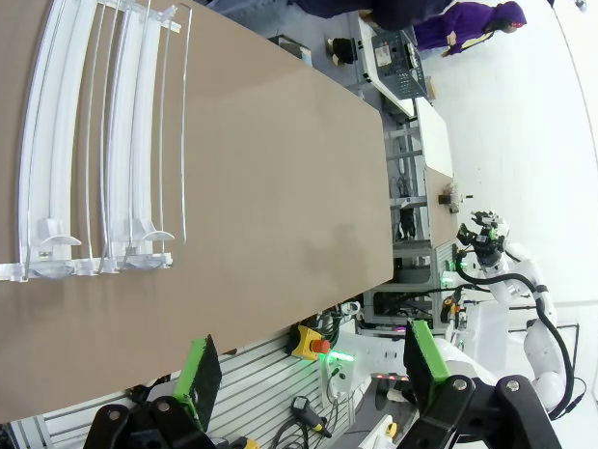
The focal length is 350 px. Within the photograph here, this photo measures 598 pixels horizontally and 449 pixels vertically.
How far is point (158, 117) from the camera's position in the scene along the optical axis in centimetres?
45.5

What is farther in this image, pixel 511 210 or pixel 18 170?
pixel 511 210

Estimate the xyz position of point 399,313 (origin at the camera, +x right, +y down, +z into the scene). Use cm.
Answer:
(89.5, 78.2, 293.2)

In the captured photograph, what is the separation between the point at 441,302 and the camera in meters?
2.552

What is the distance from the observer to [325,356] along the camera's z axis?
1.006 m

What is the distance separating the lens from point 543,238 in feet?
11.416

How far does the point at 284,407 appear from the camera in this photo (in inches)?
33.37

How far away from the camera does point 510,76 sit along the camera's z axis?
11.659ft

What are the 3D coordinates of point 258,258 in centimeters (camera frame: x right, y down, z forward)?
(-7.2, 6.0, 61.6)

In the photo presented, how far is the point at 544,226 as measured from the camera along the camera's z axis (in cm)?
346.9

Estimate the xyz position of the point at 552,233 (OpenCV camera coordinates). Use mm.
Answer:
(3028, 69, 3414)

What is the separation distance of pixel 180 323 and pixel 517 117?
4.447 metres

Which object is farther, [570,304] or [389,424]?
[570,304]

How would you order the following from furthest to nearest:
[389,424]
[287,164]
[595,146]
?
[595,146] → [389,424] → [287,164]

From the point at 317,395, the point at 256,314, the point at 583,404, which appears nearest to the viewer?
the point at 256,314

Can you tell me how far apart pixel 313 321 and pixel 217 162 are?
1.891 feet

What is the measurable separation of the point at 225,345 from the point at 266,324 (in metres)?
0.107

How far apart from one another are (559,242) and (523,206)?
0.653m

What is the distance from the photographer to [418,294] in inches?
108.96

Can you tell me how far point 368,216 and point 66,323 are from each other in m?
0.861

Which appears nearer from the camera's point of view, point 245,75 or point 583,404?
point 245,75

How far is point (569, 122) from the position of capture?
318.0 cm

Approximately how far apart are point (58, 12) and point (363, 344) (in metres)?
1.075
